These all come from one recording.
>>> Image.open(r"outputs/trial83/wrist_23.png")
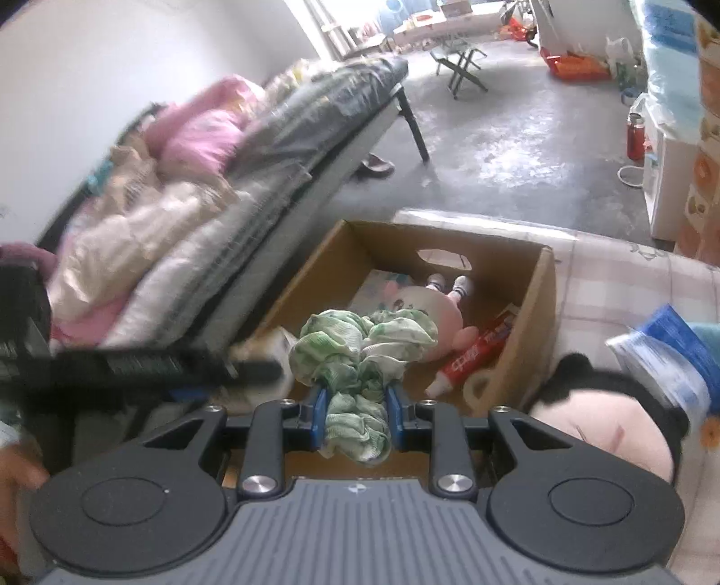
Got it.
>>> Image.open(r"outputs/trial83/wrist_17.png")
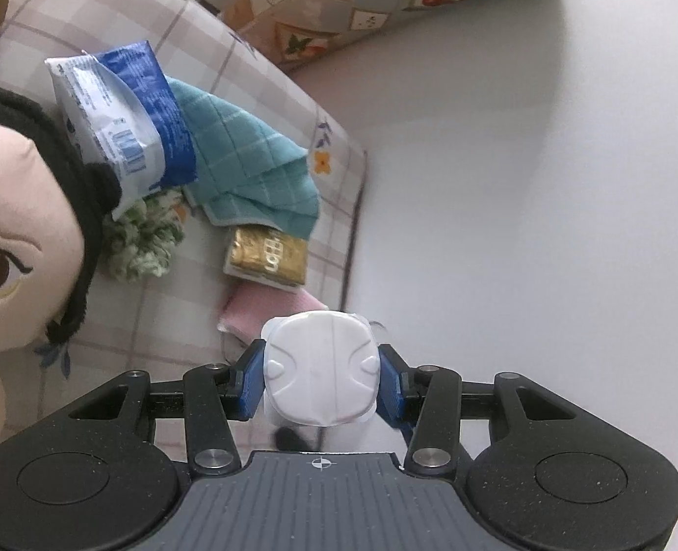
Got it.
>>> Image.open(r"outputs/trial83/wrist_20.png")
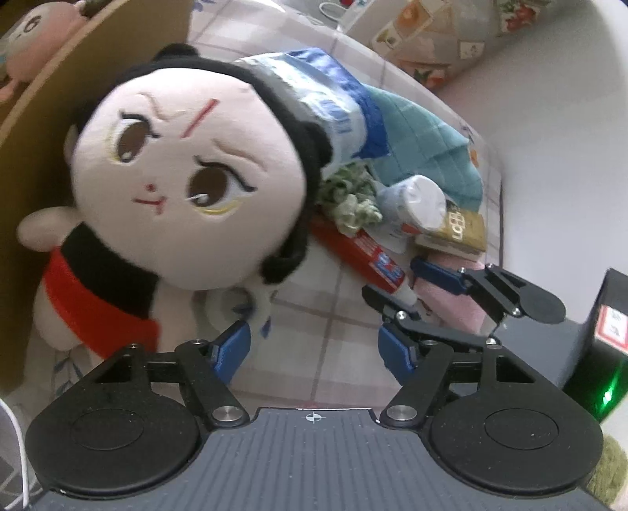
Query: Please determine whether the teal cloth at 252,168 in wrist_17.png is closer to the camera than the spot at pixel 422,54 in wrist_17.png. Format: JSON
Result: {"result": true}
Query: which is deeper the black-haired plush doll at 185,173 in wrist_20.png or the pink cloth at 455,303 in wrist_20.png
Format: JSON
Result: {"result": "pink cloth"}
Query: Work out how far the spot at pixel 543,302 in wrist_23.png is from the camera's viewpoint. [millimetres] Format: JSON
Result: {"result_mm": 267}
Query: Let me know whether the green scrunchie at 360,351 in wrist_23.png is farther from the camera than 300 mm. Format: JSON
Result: {"result": false}
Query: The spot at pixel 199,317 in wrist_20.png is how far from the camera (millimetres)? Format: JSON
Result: {"result_mm": 195}
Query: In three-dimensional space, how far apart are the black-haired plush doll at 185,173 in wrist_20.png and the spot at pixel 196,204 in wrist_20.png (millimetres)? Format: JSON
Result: {"result_mm": 14}
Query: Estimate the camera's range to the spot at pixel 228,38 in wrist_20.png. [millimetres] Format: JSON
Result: {"result_mm": 232}
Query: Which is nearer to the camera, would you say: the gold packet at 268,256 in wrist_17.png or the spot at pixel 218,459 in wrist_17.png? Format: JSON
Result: {"result": "spot at pixel 218,459 in wrist_17.png"}
